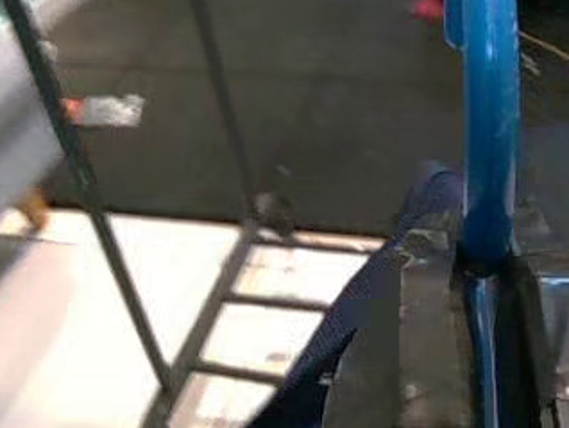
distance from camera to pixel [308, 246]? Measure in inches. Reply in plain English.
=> Measured from the camera, pixel [308, 246] is 40.4 inches away.
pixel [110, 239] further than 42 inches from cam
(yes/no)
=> no
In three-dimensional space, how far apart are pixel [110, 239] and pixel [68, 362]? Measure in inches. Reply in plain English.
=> Pixel [110, 239] and pixel [68, 362] sit about 17.5 inches from each other.
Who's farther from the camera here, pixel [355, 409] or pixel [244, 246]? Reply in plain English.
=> For pixel [355, 409] versus pixel [244, 246], the deeper object is pixel [244, 246].
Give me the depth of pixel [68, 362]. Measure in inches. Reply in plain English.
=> In camera coordinates, pixel [68, 362] has a depth of 43.0 inches.
